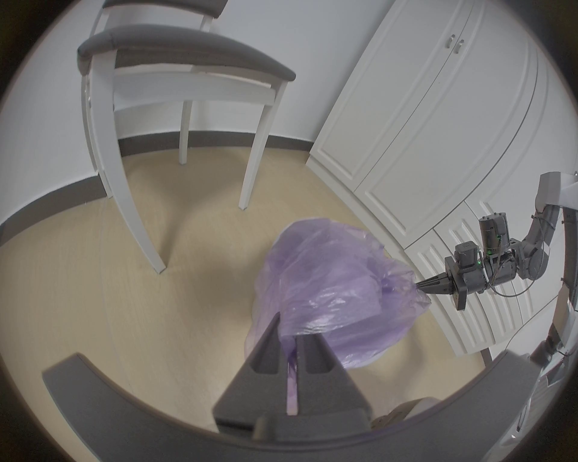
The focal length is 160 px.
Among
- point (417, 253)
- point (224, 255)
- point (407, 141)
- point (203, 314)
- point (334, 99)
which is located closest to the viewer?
point (203, 314)

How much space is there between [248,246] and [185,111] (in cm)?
54.6

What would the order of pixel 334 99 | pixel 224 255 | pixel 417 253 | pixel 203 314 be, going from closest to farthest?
pixel 203 314, pixel 224 255, pixel 417 253, pixel 334 99

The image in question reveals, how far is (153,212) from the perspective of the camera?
391 millimetres

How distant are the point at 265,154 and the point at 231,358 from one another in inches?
38.59

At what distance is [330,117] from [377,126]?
0.290 meters

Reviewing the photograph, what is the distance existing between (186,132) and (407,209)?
3.289ft

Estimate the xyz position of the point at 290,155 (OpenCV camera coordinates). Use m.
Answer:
(0.012, -0.541, 1.029)

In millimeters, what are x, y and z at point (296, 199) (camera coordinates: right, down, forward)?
(38, -149, 711)

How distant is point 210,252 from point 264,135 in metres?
0.343

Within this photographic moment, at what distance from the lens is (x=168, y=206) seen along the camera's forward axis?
0.427 meters

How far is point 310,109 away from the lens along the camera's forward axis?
886 millimetres

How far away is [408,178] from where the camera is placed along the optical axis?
572mm

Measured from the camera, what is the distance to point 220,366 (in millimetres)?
244

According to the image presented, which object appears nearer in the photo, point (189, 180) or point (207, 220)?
point (207, 220)

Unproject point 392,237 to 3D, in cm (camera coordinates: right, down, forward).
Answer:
(53.2, 3.0, 70.7)

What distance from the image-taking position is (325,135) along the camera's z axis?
0.818 meters

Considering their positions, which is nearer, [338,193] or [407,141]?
[407,141]

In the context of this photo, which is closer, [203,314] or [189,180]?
[203,314]

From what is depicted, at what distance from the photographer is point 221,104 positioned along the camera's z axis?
0.590 m

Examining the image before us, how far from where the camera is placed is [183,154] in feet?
1.772

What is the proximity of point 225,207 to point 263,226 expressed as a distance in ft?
0.492

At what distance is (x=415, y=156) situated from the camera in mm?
518
